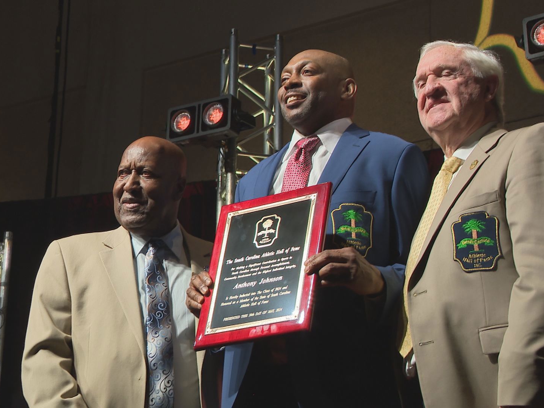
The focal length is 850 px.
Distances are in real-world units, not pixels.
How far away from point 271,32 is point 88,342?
5.38 metres

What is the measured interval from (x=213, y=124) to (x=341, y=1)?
2.71 m

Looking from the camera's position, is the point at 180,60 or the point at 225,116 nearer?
the point at 225,116

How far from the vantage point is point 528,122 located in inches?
247

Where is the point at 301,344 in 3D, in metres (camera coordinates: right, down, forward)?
(0.08, 0.36, 2.20)

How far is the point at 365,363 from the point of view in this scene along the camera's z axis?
7.20ft

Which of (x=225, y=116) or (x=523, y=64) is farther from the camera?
(x=523, y=64)

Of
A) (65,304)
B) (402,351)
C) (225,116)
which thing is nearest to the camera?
(402,351)

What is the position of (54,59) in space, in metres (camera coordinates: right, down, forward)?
(-2.20, -1.45, 8.58)

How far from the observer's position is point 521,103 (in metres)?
6.40

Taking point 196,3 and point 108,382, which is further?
point 196,3

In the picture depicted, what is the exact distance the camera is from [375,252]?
7.52 feet

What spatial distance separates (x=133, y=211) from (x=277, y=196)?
69 centimetres

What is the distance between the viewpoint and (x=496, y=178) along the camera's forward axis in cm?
203

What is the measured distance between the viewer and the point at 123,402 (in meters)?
2.46

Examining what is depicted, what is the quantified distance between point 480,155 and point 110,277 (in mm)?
1222

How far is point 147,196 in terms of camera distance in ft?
9.27

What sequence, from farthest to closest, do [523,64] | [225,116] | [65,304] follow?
[523,64] > [225,116] > [65,304]

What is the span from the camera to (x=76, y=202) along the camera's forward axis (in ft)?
23.8

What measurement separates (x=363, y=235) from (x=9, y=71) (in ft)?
23.5

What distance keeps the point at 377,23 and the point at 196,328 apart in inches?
199

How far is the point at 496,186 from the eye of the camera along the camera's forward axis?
79.5 inches

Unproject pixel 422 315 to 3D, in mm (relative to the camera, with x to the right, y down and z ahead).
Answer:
(360, 266, 2033)
